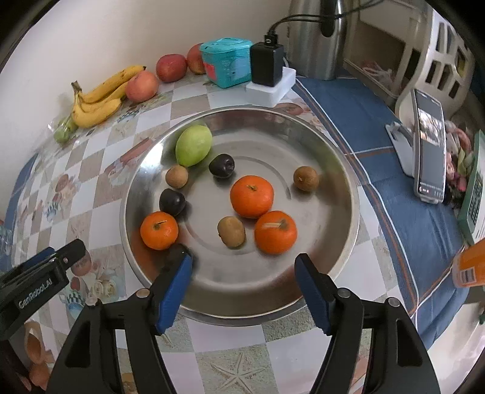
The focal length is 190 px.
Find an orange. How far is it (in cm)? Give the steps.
Pixel: (251, 195)
Edge pixels: (229, 196), (273, 196)
Size in pixels = 273 − 229 = 44 px
Actual size ≈ 3.8 cm
Depth = focal length × actual size ÷ size in pixels = 190 × 3.8 ÷ 44 = 16.4 cm
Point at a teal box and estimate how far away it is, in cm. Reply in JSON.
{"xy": [224, 56], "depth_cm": 22.5}
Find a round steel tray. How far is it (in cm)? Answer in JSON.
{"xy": [243, 286], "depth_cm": 15.4}
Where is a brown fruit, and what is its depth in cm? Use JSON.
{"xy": [305, 177], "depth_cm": 17.0}
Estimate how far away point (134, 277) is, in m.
0.163
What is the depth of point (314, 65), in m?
0.277
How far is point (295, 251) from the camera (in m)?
0.163
